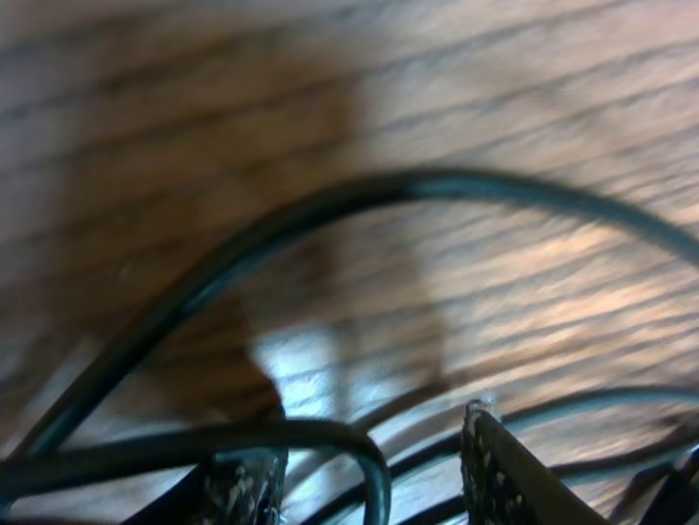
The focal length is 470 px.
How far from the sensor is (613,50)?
85mm

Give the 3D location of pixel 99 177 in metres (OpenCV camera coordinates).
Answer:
(-0.037, -0.013, 0.073)

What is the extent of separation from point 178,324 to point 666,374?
123mm

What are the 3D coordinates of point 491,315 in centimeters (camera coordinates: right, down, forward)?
(3.1, 1.1, 10.1)

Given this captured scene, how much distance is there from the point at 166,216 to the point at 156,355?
2.6 cm

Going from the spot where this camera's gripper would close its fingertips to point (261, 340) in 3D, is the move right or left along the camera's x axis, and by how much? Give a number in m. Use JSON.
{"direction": "left", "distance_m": 0.022}

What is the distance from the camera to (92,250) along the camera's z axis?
0.077 meters

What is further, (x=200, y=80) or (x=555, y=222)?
(x=555, y=222)

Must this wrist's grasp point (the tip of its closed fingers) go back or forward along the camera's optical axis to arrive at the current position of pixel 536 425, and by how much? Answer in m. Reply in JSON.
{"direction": "forward", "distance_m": 0.022}

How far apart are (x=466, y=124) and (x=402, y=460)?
7.6 cm

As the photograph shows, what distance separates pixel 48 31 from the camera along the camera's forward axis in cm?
6.5

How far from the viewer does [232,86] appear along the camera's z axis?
0.073 meters

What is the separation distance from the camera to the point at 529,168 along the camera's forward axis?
9.0 centimetres

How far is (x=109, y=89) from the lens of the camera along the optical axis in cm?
6.9

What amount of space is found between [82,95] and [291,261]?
0.040m

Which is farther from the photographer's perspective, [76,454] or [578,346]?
[578,346]

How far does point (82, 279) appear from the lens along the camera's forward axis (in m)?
0.078

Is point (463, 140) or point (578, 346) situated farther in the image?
point (578, 346)

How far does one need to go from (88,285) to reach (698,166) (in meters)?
0.124

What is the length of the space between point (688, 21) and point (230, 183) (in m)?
0.091

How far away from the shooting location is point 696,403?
0.429 feet

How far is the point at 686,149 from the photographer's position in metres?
0.097

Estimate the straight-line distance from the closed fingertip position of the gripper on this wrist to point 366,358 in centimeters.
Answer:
1.5

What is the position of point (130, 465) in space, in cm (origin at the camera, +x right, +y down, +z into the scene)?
(-3.8, 3.5, 8.5)

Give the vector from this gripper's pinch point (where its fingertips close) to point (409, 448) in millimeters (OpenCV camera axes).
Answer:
(9, 9, 14)
